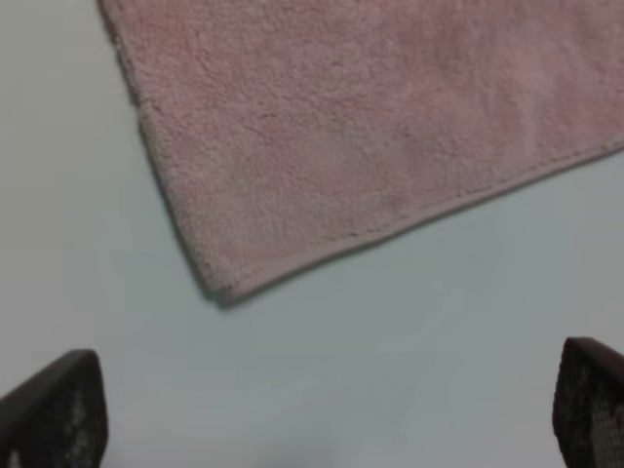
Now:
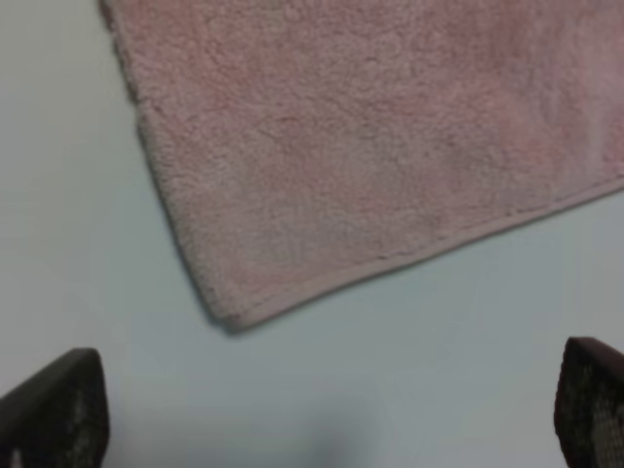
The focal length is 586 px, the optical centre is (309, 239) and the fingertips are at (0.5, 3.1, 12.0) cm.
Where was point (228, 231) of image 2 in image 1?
[220, 213]
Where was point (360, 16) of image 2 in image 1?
[325, 27]
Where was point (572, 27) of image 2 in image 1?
[504, 34]
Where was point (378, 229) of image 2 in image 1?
[349, 209]
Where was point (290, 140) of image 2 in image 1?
[270, 133]
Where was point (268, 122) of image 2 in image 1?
[251, 118]
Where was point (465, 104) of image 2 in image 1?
[417, 101]
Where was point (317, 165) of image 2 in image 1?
[294, 154]
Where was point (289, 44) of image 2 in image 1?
[266, 52]
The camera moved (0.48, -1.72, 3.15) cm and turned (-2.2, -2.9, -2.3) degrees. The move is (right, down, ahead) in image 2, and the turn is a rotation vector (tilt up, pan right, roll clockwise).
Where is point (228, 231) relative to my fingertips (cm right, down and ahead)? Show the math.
Same point in image 1: (220, 213)
Lens distortion: small
Corrected for the turn = (220, 213) rotated by (2.2, 2.9, 2.3) degrees = (252, 188)
Shift in y = 188 - 231 = -43 px
Pixels from centre = 188 - 239 = -51 px
Depth = (focal length * move down - pixels from centre * move ahead) / shift = (586 * (-1.72) - (-51) * 3.15) / (-43) = (-1007.92 - (-160.65)) / (-43) = -847.27 / (-43) = 19.7 cm
Right of the camera = (x - centre x) * depth / focal length = (228 - 309) * 19.7 / 586 = -2.7 cm
Down from the camera = (y - centre y) * depth / focal length = (231 - 239) * 19.7 / 586 = -0.3 cm
Offset = (right, down, depth) - fingertips = (-2.7, -0.3, 19.7) - (0.5, 3.1, 12.0) = (-3.2, -3.4, 7.7) cm
Between the fingers? no
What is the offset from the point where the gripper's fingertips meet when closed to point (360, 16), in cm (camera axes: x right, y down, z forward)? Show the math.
Same point in image 1: (325, 27)
Lens distortion: small
Corrected for the turn = (325, 27) rotated by (2.2, 2.9, 2.3) degrees = (364, 2)
Shift in y = 2 - 16 = -14 px
Pixels from centre = 2 - 239 = -237 px
Depth = (focal length * move down - pixels from centre * move ahead) / shift = (586 * (-1.72) - (-237) * 3.15) / (-14) = (-1007.92 - (-746.55)) / (-14) = -261.37 / (-14) = 18.7 cm
Right of the camera = (x - centre x) * depth / focal length = (360 - 309) * 18.7 / 586 = 1.6 cm
Down from the camera = (y - centre y) * depth / focal length = (16 - 239) * 18.7 / 586 = -7.1 cm
Offset = (right, down, depth) - fingertips = (1.6, -7.1, 18.7) - (0.5, 3.1, 12.0) = (1.1, -10.2, 6.7) cm
Between the fingers? no
